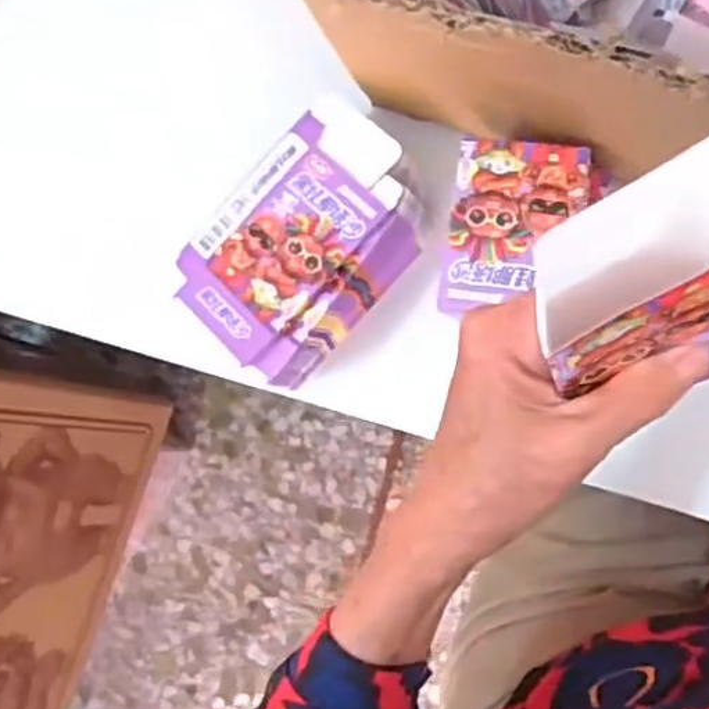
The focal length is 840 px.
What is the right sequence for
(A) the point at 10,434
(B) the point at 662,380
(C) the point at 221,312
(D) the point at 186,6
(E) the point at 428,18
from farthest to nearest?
(A) the point at 10,434, (D) the point at 186,6, (C) the point at 221,312, (E) the point at 428,18, (B) the point at 662,380

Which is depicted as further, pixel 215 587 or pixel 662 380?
pixel 215 587

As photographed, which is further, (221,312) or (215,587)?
(215,587)

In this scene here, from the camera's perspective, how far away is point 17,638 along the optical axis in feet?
2.998

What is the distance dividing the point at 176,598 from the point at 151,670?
0.349 feet

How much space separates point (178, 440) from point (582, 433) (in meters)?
0.989

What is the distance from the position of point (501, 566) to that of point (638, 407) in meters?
0.313

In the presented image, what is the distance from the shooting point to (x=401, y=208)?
46.3 centimetres

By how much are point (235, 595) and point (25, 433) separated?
446 mm

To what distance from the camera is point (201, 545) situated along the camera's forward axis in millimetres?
1191

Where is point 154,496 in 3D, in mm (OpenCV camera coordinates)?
(-270, 197, 1202)

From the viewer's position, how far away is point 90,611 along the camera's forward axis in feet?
3.375

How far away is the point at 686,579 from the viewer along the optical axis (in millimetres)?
542

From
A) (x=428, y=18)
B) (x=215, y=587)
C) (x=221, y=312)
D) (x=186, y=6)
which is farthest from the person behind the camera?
(x=215, y=587)

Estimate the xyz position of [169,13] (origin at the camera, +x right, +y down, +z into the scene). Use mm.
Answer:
(-121, -230, 602)

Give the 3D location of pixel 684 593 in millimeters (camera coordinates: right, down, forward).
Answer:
(219, 159, 526)

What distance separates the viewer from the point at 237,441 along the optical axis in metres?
1.208

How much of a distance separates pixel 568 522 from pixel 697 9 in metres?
0.312

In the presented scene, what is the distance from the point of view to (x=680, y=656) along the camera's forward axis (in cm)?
42.2

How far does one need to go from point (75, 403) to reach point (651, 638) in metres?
0.658

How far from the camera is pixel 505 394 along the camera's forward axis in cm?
28.0

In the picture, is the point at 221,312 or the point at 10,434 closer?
the point at 221,312

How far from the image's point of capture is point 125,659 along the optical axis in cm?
119.3
